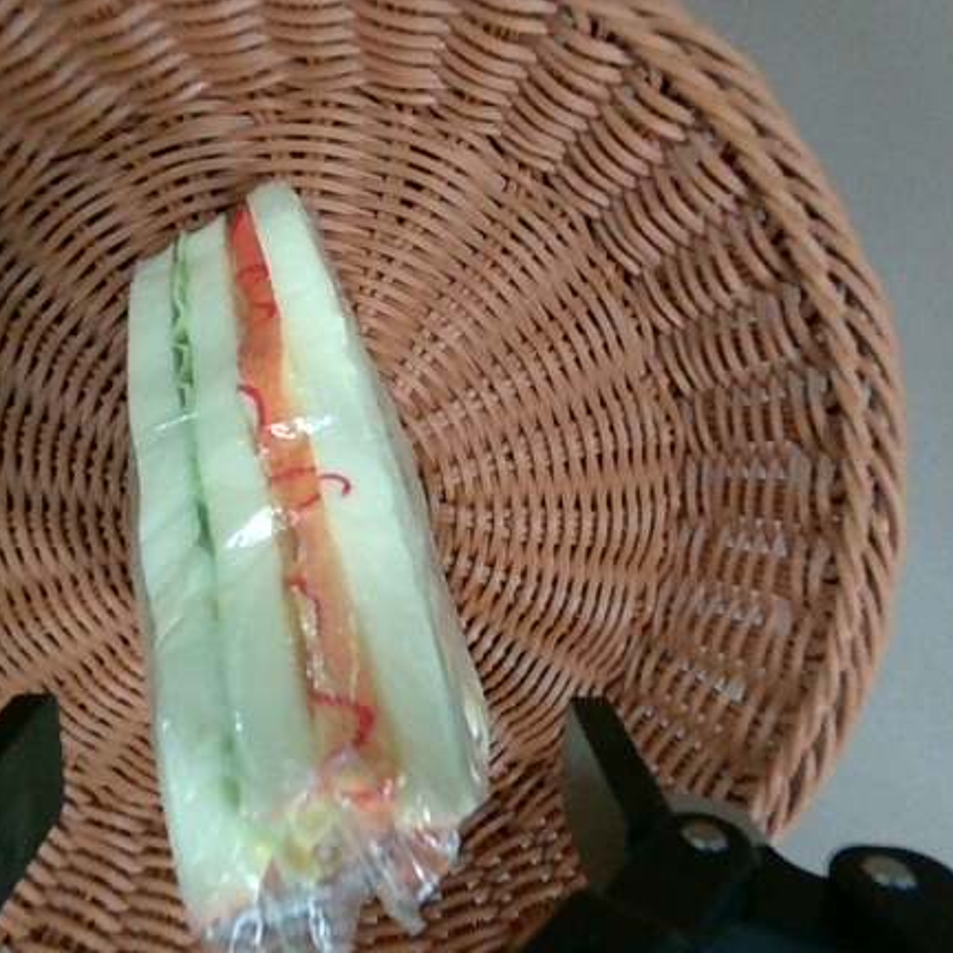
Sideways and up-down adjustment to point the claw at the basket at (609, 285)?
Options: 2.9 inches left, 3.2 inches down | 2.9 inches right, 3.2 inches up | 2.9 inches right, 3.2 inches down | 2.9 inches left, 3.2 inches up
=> 2.9 inches right, 3.2 inches up
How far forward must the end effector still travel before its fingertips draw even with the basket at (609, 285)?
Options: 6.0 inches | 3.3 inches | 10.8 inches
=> 3.3 inches
